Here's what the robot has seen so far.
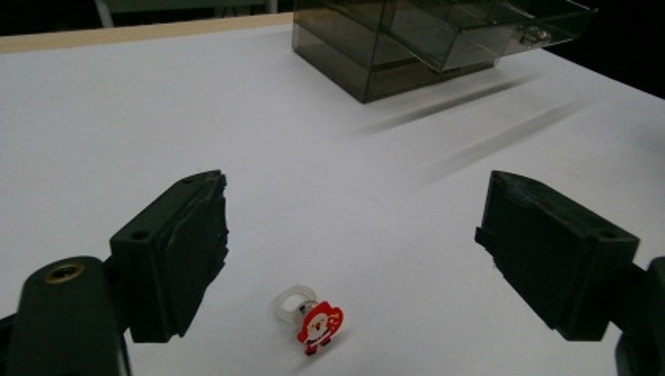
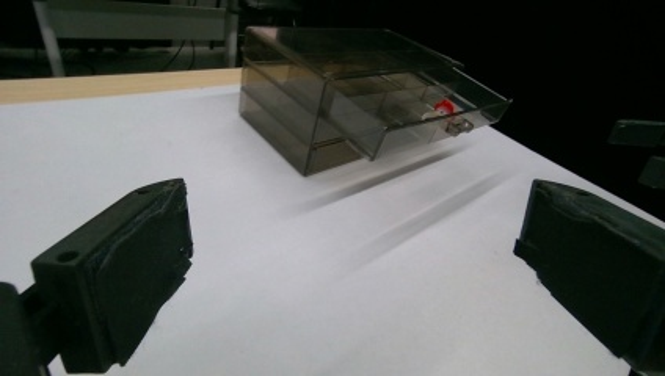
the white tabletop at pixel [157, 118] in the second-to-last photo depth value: 27.2 centimetres.
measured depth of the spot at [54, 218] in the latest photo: 23.7 centimetres.
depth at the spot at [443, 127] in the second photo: 31.3 centimetres.
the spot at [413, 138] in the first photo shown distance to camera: 30.0 centimetres.
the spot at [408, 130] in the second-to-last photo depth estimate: 30.9 centimetres.
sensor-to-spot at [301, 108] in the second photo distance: 31.8 centimetres.
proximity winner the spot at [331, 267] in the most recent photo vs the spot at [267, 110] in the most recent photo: The spot at [331, 267] in the most recent photo.
